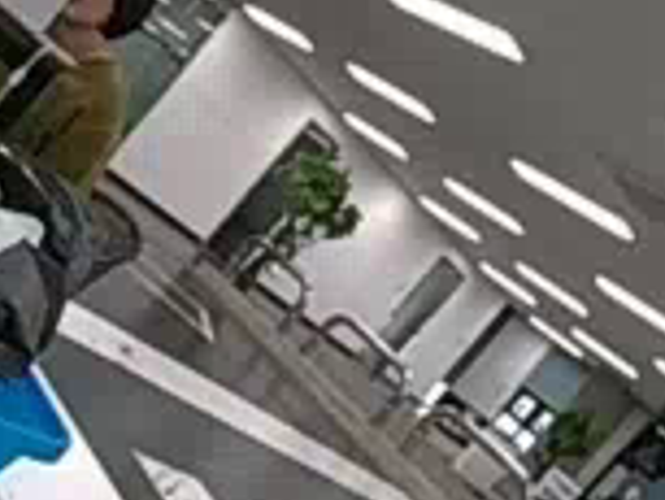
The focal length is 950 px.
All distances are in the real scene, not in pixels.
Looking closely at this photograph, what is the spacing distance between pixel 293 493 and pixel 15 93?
3489 mm

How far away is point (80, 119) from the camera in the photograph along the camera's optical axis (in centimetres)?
199.8

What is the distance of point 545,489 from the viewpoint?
23.898 feet

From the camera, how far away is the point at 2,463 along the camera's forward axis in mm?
461

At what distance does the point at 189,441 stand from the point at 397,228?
359.3 centimetres

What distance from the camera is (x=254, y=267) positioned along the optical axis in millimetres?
7040

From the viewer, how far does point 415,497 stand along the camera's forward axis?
23.246 feet

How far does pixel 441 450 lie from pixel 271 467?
275.1cm

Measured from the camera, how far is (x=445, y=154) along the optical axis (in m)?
7.421

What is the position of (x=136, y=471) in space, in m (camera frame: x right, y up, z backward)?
(-0.690, -0.777, -3.279)

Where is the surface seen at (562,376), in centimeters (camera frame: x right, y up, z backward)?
(176.0, -97.3, -746.4)

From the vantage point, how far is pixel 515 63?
5.824 m

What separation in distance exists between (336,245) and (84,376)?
3678 millimetres

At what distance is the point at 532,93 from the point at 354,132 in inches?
64.76

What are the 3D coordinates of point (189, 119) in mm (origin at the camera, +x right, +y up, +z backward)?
(-1052, 948, -6791)

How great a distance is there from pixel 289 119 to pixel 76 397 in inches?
151.40

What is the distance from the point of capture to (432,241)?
7.411 meters

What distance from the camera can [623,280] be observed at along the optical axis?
726.0 centimetres
